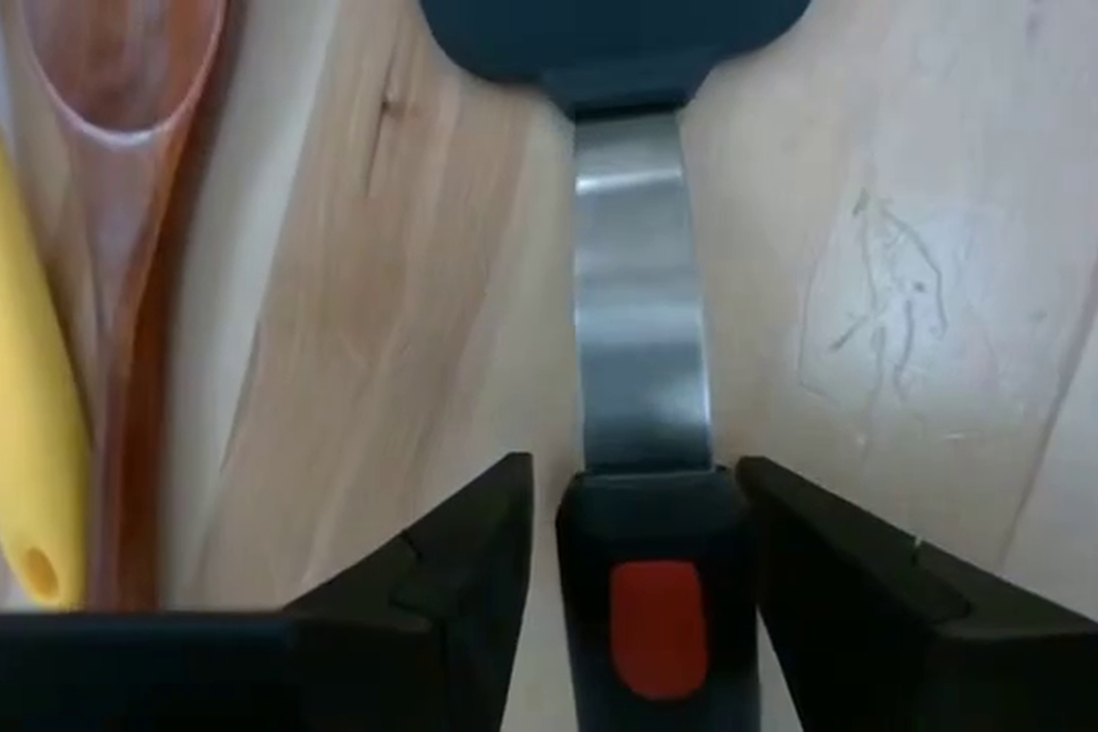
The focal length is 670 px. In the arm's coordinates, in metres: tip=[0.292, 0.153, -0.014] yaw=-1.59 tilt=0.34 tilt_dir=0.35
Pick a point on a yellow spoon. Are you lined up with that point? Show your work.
Yellow spoon: at (9, 344)
Going straight down, the gripper lands at: (640, 481)
Gap right in the picture ≈ -0.106 m
Gap up in the picture ≈ 0.022 m
Picture right, in the arm's axes = (cos(yaw), sin(yaw)) = (cos(-1.59), sin(-1.59)) = (-0.019, -1.000)
Picture up, in the arm's axes = (-sin(yaw), cos(yaw)) = (1.000, -0.019)
Move = gap right × picture right + gap up × picture up = -0.106 × (-0.019, -1.000) + 0.022 × (1.000, -0.019) = (0.024, 0.106) m
Target = tip + move = (0.292, 0.153) + (0.024, 0.106) = (0.316, 0.259) m
Length of the move = √(0.024² + 0.106²) = 0.109 m
Lined up (within 0.02 m)? 0.109 ≥ 0.02, so no
